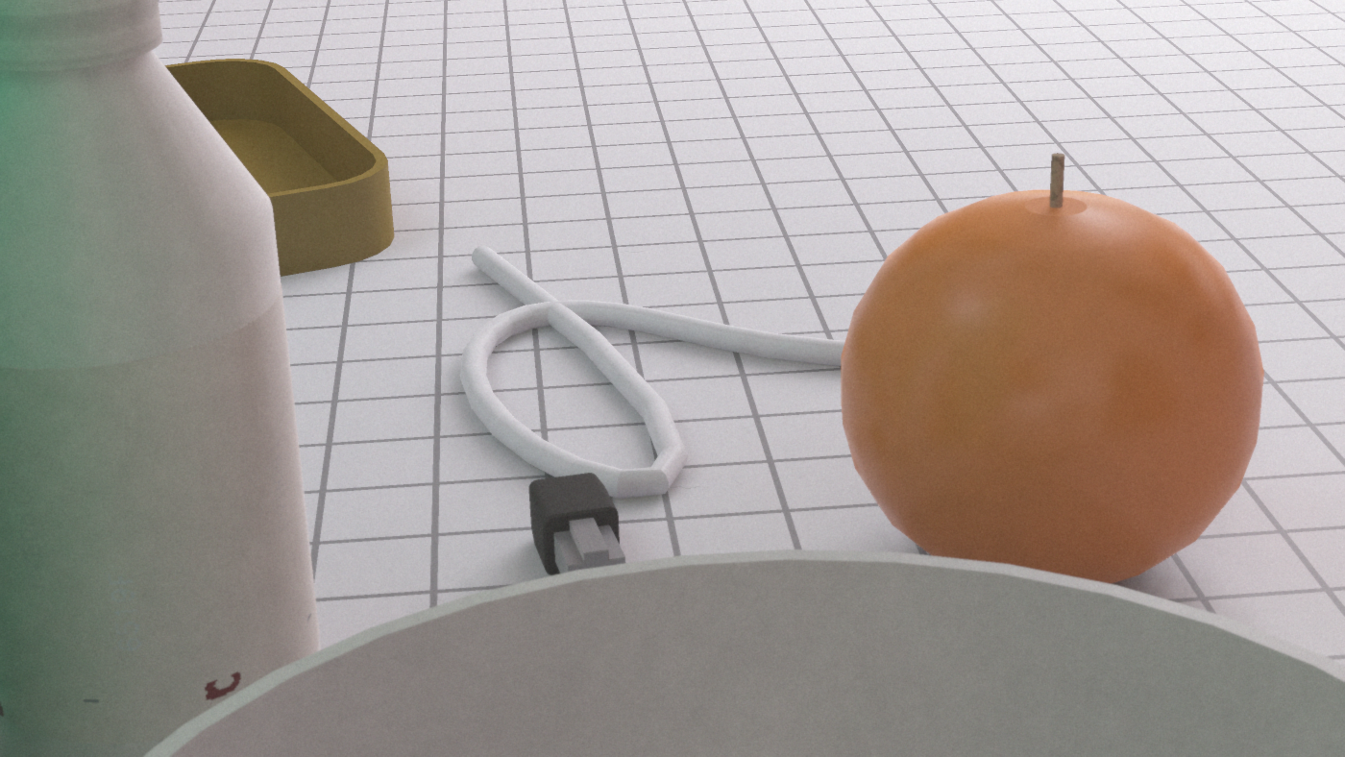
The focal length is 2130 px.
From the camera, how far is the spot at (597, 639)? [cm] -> 29.9
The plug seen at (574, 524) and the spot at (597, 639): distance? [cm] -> 13.1
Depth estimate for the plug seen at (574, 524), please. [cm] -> 43.0
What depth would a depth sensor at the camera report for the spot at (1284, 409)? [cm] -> 50.1
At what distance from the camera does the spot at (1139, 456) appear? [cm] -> 38.5
